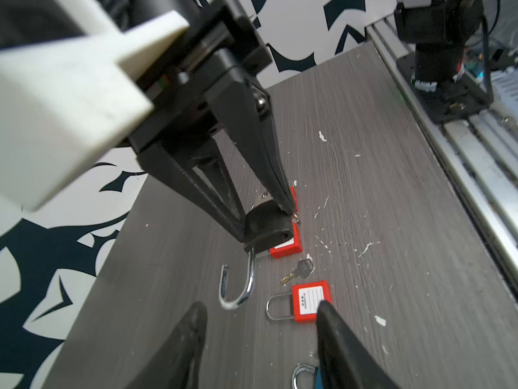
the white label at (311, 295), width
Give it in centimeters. Around 3.0 centimeters, I'd say.
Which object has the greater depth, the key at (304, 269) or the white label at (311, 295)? That would be the key.
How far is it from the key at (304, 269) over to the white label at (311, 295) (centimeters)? Best guess: 4.5 centimeters.
